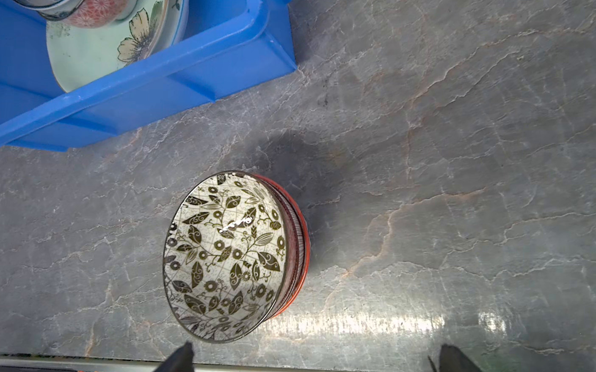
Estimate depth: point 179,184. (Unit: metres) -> That's 0.350 metres.
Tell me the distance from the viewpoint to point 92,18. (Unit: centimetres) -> Maybe 29.9 centimetres.
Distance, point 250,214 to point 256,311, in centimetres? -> Approximately 7.7 centimetres.
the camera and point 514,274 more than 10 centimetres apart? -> Yep.
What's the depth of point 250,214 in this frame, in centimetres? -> That's 25.6 centimetres.
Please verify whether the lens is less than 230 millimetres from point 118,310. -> Nope.
